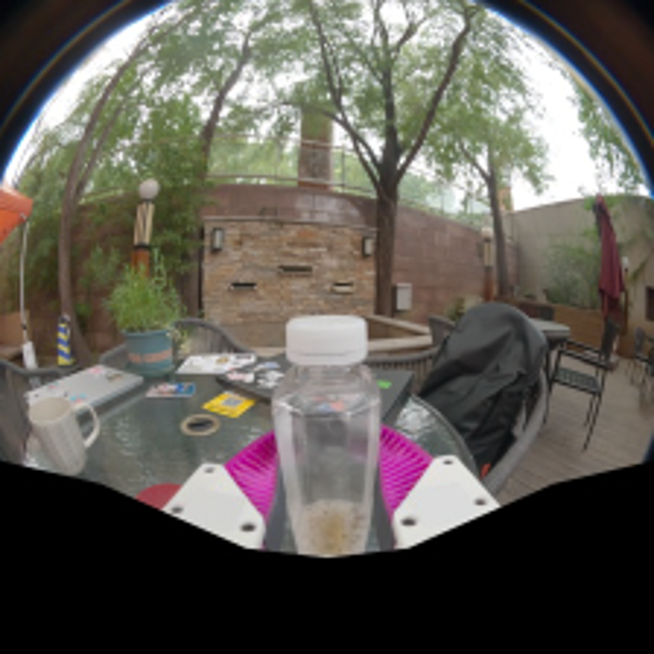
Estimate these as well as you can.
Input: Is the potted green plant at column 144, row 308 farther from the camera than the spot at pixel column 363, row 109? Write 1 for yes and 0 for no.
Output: 0
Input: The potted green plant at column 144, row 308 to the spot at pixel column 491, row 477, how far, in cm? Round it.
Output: ~74 cm.
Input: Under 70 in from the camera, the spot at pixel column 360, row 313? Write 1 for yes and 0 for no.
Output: 0
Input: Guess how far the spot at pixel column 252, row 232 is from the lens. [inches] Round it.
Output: ~129 in.
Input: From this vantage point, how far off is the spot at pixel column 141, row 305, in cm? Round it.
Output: ~48 cm.
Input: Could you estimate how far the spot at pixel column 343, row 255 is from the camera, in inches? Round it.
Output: ~148 in.
